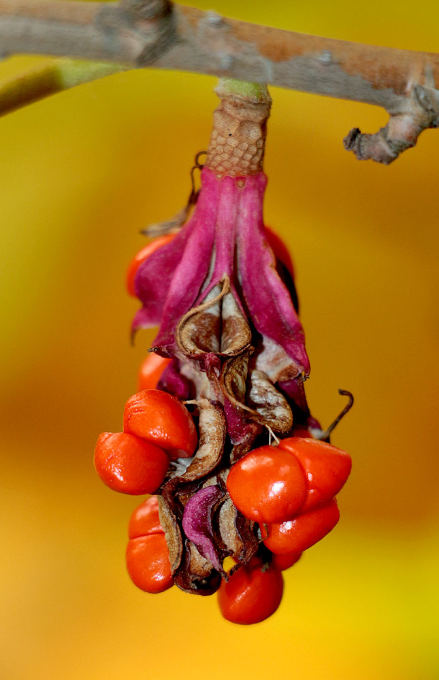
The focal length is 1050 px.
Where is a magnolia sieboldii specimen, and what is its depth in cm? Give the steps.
Pixel: (222, 341)
Endpoints: (206, 594), (239, 84)
Size in the image = √((239 − 206)² + (594 − 84)²) = 511 px
Real size ≈ 5.2 cm
Distance = focal length × real size / size in the image = 1050 × 5.2 / 511 = 10.7 cm
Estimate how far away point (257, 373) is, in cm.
10.6
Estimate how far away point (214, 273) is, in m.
0.109
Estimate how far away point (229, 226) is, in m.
0.109
